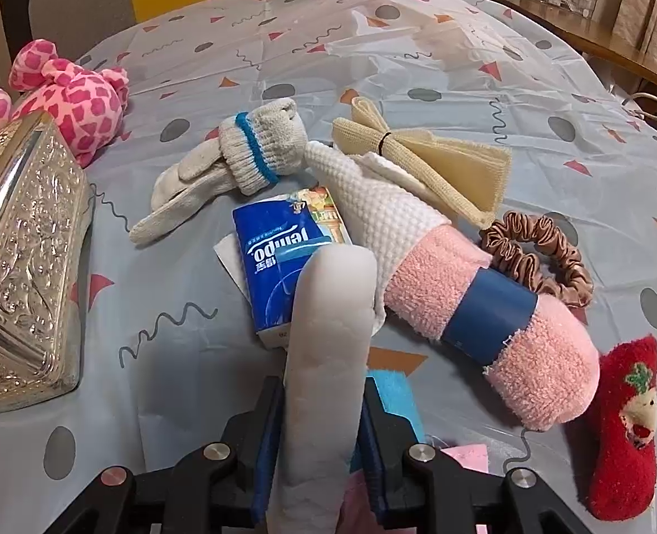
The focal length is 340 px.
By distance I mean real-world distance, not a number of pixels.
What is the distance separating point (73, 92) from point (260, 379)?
0.928 feet

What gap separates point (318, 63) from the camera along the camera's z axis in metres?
0.302

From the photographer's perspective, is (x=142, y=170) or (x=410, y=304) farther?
(x=142, y=170)

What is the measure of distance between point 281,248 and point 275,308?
0.030m

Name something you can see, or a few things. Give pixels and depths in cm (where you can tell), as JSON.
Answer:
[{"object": "pink spotted plush", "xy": [63, 97], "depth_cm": 20.0}, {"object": "brown scrunchie", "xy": [542, 253], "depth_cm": 17.4}, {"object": "red sock", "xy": [627, 430]}, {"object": "blue band", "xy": [493, 319]}, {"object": "blue Tempo tissue pack", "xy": [282, 262], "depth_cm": 15.5}]

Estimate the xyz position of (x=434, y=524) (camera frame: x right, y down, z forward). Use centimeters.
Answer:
(2.0, 4.6, 4.7)

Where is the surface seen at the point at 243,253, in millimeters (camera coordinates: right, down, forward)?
(-41, -7, 161)

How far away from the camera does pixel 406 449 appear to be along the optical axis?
7.3cm

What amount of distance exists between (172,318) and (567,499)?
224 mm

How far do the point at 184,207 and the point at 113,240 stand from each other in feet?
0.204

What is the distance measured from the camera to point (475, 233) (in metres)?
0.193

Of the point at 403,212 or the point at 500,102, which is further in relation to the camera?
the point at 500,102

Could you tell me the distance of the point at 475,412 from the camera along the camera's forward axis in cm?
13.6

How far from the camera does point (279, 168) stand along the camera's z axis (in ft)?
0.650

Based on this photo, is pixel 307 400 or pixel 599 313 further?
pixel 599 313

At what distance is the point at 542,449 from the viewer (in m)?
0.121

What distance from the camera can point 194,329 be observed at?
0.543ft

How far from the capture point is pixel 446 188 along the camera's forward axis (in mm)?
159
